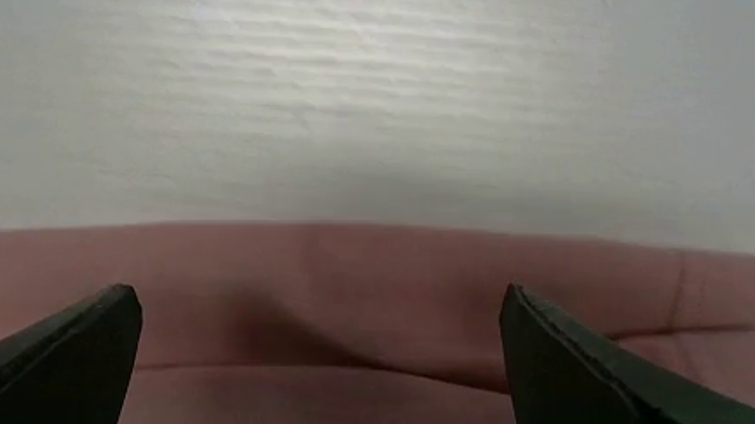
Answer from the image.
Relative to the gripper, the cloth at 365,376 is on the right.
